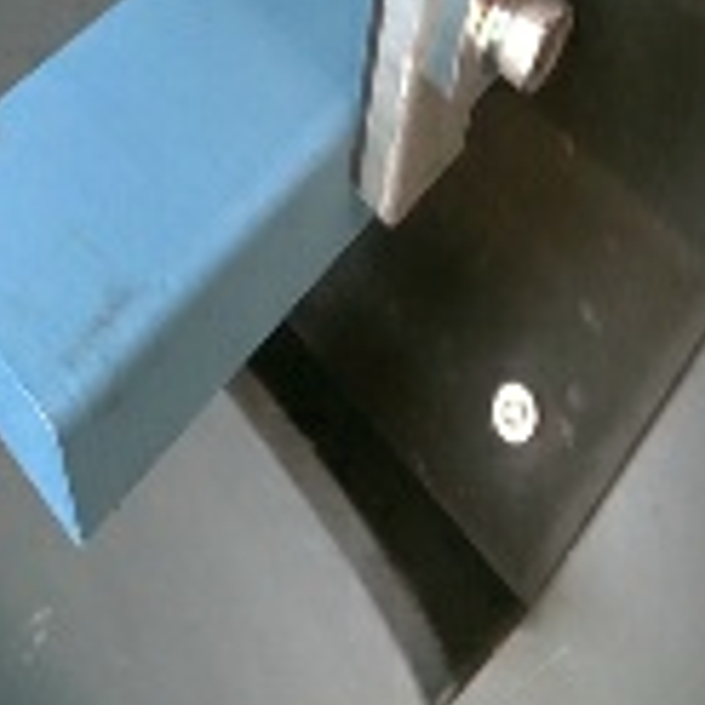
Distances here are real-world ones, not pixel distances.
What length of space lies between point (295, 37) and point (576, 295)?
98 mm

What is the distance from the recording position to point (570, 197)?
0.22 meters

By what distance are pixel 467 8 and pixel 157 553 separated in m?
0.18

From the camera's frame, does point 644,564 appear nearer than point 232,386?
No

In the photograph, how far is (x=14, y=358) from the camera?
0.361 feet

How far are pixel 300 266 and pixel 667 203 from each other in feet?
0.33

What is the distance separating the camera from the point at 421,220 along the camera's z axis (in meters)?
0.23

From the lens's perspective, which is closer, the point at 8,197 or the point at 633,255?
the point at 8,197

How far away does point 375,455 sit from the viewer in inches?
8.21

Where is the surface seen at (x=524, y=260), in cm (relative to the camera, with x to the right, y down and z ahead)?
(4.0, -1.7, 21.9)

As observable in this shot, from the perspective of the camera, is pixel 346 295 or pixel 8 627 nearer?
pixel 346 295

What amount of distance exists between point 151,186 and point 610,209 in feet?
0.41

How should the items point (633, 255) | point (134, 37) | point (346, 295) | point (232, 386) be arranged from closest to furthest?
point (134, 37), point (232, 386), point (633, 255), point (346, 295)

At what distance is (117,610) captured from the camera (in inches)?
10.22

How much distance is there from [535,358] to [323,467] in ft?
0.21

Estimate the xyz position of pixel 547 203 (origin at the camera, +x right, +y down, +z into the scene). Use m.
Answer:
(0.045, -0.027, 0.218)

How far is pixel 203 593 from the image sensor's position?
251 millimetres

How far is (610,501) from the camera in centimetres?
21.7

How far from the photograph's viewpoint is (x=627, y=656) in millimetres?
215

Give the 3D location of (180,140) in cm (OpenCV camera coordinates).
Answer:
(-2.6, -2.4, 13.0)

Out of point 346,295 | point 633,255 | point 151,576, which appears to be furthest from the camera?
point 151,576

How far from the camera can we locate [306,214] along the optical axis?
138 millimetres

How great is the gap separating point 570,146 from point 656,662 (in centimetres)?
8.9
